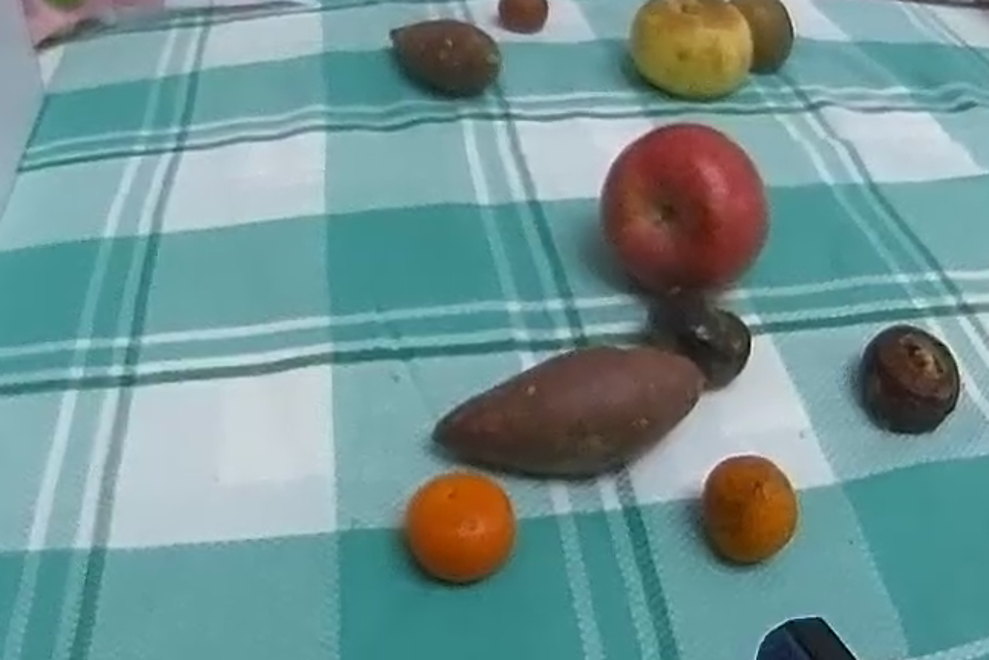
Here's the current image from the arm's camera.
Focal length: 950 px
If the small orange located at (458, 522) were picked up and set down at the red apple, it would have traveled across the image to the right.
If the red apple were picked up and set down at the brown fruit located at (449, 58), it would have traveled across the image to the left.
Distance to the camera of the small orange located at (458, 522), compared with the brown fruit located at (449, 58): closer.
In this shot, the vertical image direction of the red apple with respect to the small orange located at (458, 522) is up.
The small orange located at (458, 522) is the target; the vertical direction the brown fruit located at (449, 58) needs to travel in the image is down.
